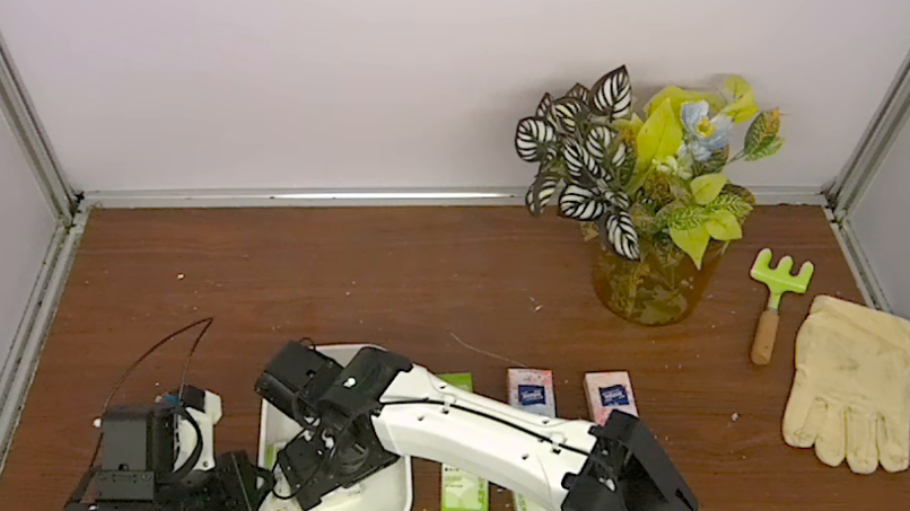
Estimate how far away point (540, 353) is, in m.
1.060
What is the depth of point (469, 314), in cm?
110.6
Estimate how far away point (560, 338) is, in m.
1.074
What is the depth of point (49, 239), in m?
1.263
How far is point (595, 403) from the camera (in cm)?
98.3
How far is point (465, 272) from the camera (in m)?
1.148
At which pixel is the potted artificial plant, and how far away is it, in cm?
(656, 193), 93.0 cm
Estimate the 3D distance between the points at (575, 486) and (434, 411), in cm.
13.2
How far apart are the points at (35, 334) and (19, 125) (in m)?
0.289
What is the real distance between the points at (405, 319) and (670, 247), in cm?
35.8
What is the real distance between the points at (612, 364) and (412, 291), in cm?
28.4
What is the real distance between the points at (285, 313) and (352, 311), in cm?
9.2
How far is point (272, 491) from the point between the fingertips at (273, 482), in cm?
2.3
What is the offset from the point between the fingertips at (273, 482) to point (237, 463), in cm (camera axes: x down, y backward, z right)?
-4.3, 9.5, -1.9
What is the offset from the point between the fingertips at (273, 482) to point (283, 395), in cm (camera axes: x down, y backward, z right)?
-11.3, 12.4, 3.0
